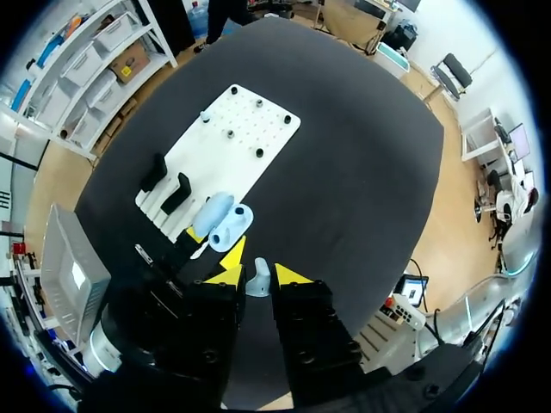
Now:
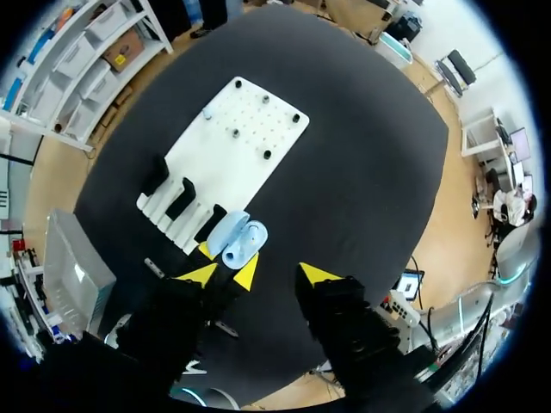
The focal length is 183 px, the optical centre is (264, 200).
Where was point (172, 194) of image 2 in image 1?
[169, 191]
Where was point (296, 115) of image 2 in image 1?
[287, 117]
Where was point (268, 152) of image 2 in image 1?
[260, 151]
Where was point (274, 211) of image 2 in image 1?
[265, 204]
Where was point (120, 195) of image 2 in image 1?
[120, 193]
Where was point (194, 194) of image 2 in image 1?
[189, 190]
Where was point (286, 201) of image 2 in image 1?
[278, 198]
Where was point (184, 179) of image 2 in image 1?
[180, 174]
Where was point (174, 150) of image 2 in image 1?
[173, 150]
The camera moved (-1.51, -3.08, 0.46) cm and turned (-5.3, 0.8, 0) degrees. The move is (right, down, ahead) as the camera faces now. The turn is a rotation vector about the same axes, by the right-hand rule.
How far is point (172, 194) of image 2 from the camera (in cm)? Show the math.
Same point in image 1: (169, 191)
Lens distortion: too large to triangulate
Depth ≈ 26.4 cm
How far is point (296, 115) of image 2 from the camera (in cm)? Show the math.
Same point in image 1: (287, 117)
Lens distortion: too large to triangulate
Depth ≈ 26.5 cm
